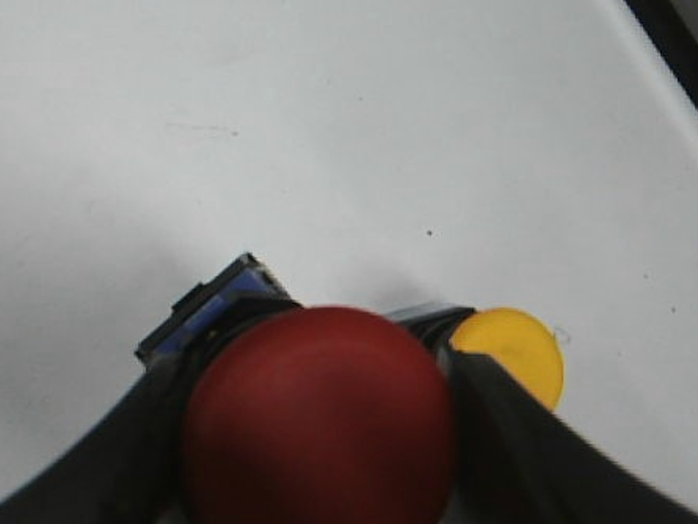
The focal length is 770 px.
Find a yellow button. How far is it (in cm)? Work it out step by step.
Pixel: (507, 334)
Opposite edges: (469, 316), (562, 376)
Size in pixels = sqrt((562 - 469)^2 + (376 - 316)^2) = 111 px
Physical size ≈ 3.4 cm
Depth = focal length * physical size / size in pixels = 770 * 3.4 / 111 = 23.6 cm
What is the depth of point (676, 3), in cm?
32.2
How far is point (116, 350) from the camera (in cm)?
25.7
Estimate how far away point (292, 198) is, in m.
0.279
